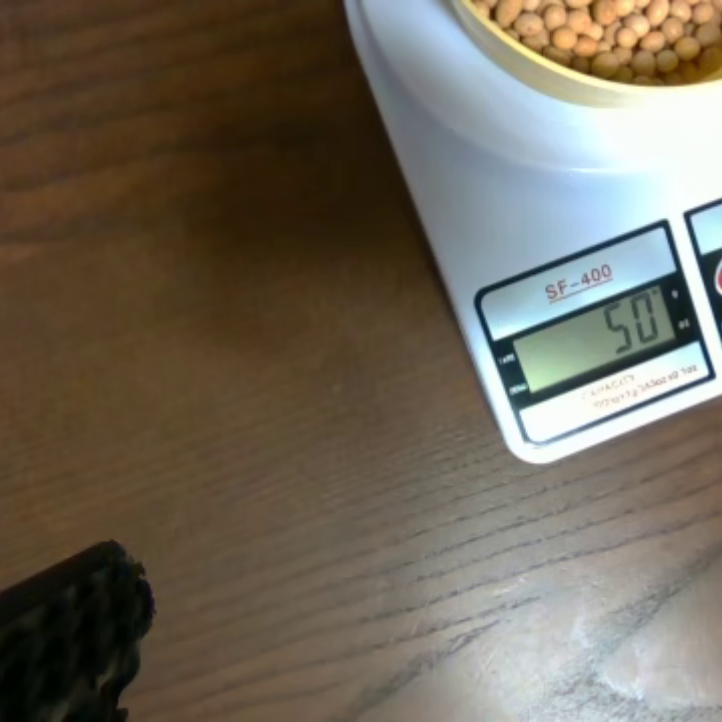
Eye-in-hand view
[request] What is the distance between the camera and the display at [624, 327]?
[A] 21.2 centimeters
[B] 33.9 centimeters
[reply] A
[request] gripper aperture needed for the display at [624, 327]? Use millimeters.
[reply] 18 millimeters
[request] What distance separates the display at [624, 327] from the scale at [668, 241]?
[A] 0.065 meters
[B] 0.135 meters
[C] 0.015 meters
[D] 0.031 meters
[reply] D
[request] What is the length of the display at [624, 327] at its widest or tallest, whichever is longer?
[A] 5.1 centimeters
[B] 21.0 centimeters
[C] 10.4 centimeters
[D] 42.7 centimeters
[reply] A
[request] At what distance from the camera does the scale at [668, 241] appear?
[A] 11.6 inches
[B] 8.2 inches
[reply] B
